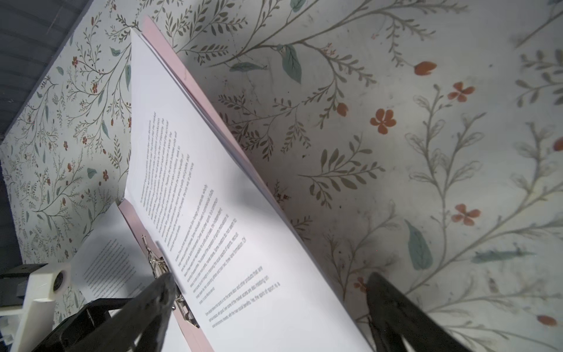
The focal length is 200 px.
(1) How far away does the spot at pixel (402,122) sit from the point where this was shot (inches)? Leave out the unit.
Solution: 5.6
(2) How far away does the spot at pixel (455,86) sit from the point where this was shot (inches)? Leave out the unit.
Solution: 5.1
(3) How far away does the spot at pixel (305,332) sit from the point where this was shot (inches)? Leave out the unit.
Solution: 5.2
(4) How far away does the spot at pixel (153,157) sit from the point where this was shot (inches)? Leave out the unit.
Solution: 7.1
